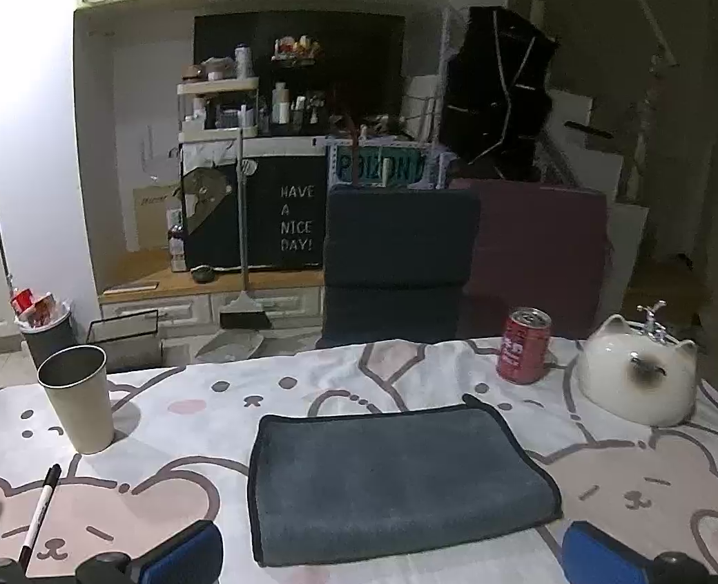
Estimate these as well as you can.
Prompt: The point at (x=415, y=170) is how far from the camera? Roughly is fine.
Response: 212 cm

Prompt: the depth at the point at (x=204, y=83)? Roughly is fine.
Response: 190 cm

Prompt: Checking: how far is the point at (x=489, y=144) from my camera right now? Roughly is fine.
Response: 202 cm

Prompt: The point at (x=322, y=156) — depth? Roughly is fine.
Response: 206 cm

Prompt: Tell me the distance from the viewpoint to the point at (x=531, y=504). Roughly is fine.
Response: 43 cm

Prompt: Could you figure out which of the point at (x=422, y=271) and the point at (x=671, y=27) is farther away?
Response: the point at (x=671, y=27)

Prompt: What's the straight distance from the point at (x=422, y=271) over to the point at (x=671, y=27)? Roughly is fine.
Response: 226 cm

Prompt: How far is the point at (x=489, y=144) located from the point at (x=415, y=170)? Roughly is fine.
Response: 33 cm

